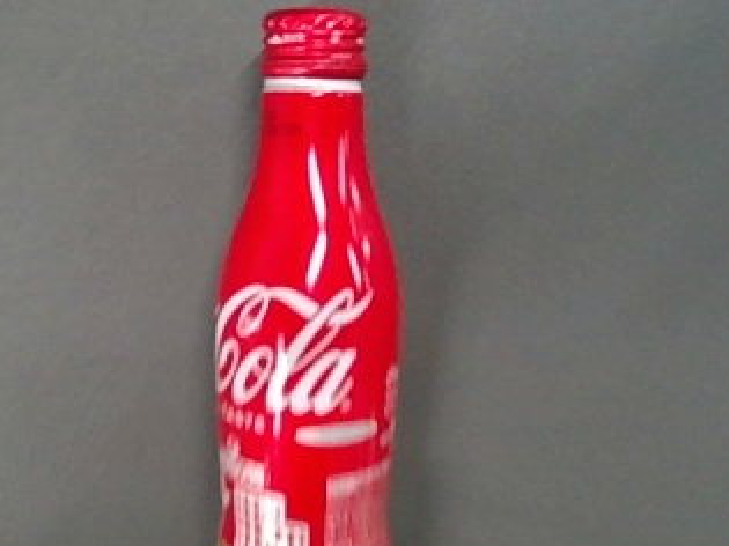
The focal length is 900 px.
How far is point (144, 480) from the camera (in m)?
0.291
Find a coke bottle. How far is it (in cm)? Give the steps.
Location: (299, 387)
Edge pixels: (214, 350), (399, 350)
Size in the image = 399 - 214 = 185 px
Real size ≈ 5.0 cm
Distance = focal length · real size / size in the image = 900 · 5.0 / 185 = 24.3 cm
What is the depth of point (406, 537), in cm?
29.8
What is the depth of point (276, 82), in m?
0.229
